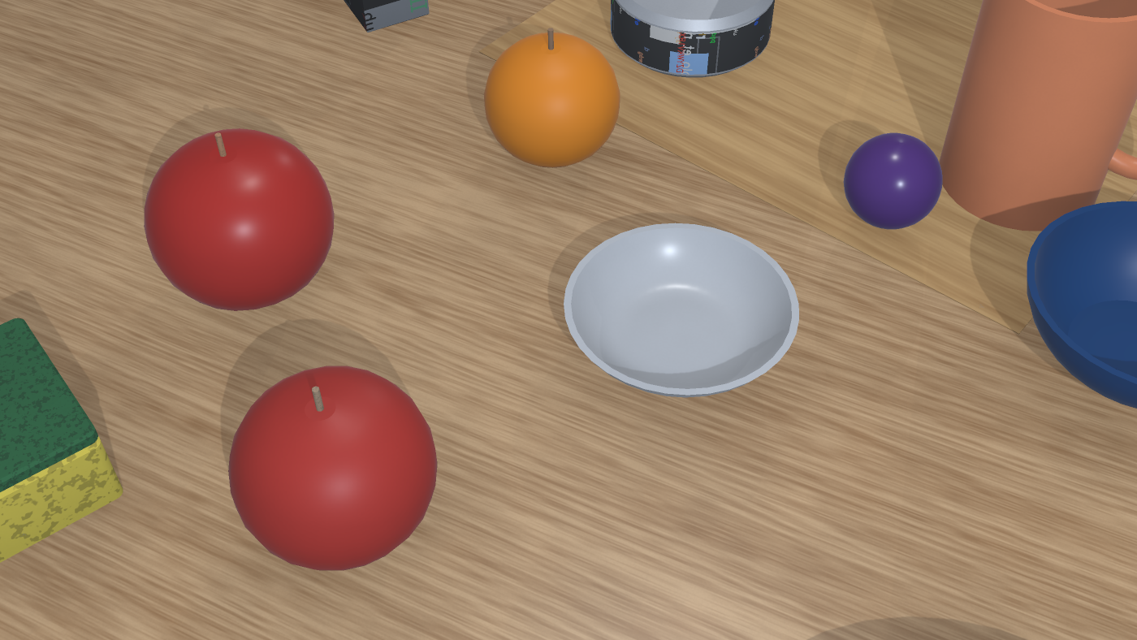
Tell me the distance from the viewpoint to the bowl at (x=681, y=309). ~542mm.
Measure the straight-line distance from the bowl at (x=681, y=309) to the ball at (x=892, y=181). ~107mm.
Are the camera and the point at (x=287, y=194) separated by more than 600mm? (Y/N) N.
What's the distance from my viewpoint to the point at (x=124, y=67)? ~667mm.
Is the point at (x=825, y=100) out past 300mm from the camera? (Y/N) Y.
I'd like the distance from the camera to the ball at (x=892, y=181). ~549mm.
